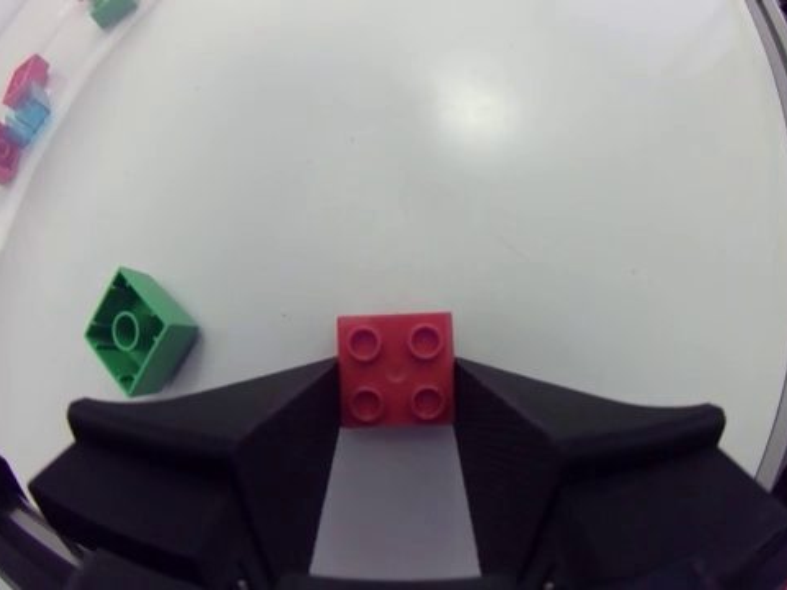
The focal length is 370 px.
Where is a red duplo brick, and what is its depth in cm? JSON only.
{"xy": [397, 351], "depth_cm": 9.2}
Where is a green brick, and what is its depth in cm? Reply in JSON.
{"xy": [138, 333], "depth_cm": 9.8}
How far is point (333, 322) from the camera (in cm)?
11.9
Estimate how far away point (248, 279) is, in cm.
12.2
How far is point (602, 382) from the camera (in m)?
0.112
